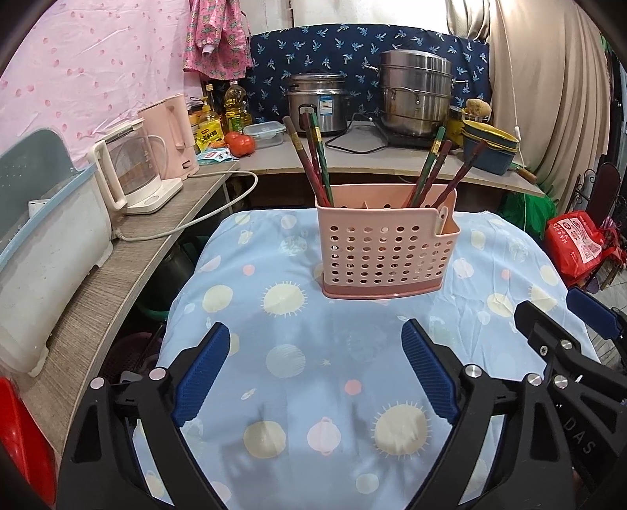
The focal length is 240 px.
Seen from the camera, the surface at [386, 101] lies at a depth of 719mm.
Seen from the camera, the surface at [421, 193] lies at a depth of 281mm.
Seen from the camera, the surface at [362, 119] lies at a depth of 1074mm.
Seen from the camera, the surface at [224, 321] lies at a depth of 320mm.
